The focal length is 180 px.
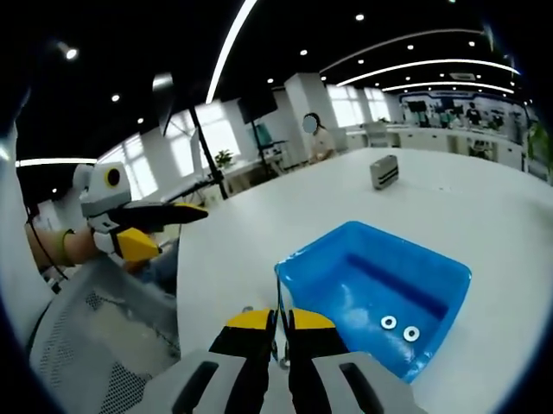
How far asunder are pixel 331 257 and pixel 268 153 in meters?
2.549

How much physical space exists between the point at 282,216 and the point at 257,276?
0.647ft

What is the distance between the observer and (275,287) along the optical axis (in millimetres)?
229

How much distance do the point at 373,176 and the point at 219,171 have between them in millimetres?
756

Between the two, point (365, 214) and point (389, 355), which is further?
point (365, 214)

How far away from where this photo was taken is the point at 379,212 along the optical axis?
31.5 cm

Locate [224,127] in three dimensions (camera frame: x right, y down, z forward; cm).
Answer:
(-130.8, -225.8, 379.9)

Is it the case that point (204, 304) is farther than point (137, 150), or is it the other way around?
point (137, 150)

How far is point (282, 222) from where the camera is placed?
0.398m

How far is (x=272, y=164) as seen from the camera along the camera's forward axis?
7.423ft

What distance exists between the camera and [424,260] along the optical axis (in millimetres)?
131

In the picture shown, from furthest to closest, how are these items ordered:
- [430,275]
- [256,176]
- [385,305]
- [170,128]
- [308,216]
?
[170,128] > [256,176] > [308,216] > [385,305] > [430,275]

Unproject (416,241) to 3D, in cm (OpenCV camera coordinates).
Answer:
(20.1, 3.0, 21.2)

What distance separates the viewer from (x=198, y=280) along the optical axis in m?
0.286

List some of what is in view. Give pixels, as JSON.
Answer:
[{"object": "tweezers", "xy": [280, 302]}]

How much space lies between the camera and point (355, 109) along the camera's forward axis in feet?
15.079

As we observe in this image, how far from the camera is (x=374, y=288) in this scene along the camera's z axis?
174mm

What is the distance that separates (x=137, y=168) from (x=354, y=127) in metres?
6.034
